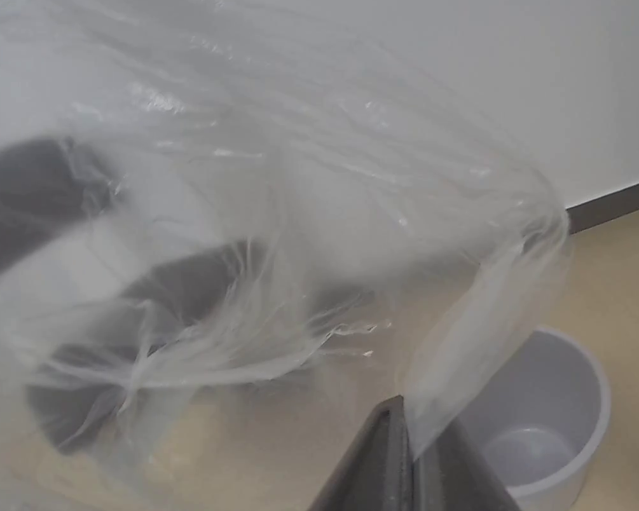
Prompt: Depth-wise, which is further back, point 549,4 or point 483,401?
Response: My answer is point 549,4.

Prompt: Depth-wise, which is further back, point 563,153 or point 585,401?
Response: My answer is point 563,153.

Prompt: Depth-wise, which is further back, point 623,49 or point 638,222?
Response: My answer is point 638,222.

Prompt: Distance from point 585,401 to point 549,4?
Response: I get 86.9 cm.

Prompt: What's the camera depth reading for point 446,126?
Response: 74.8 cm.

Prompt: What's the spatial distance between point 623,49 and point 446,126?
Response: Roughly 55.5 cm.

Prompt: How far do you reckon point 483,401 is from point 638,222?
Response: approx 79.5 cm

